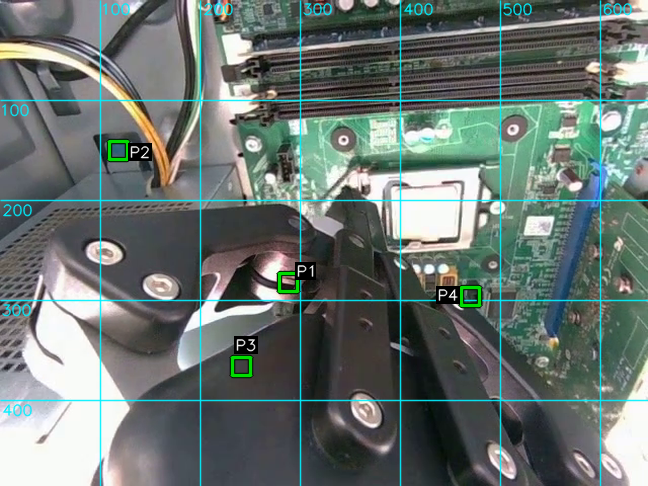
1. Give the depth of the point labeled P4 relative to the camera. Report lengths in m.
About 0.228 meters.
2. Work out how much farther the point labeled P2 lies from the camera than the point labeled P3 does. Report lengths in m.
About 0.142 meters.
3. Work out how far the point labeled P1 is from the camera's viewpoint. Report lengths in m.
About 0.117 meters.
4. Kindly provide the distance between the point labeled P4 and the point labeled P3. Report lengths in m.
About 0.185 meters.
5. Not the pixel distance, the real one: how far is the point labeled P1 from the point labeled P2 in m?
About 0.151 meters.
